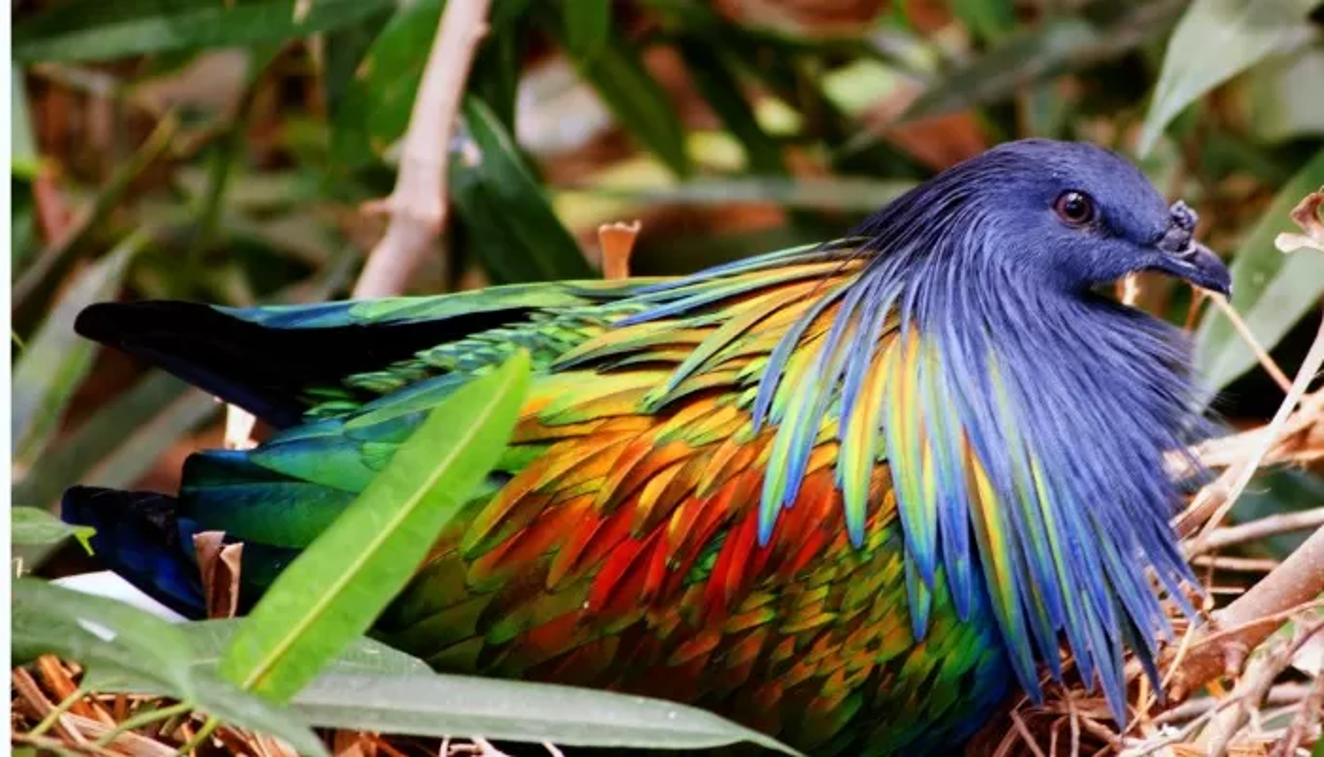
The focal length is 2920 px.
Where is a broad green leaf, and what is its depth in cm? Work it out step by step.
Location: (375, 538)
Opposite edges: (246, 689), (526, 352)
Size in pixels = sqrt((526 - 246)**2 + (689 - 352)**2) = 438 px
Physical size ~ 12.0 cm
Depth = focal length * physical size / size in pixels = 2920 * 12.0 / 438 = 80.0 cm
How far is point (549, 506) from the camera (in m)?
0.96
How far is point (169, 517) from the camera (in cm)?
99.4
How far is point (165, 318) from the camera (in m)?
1.02
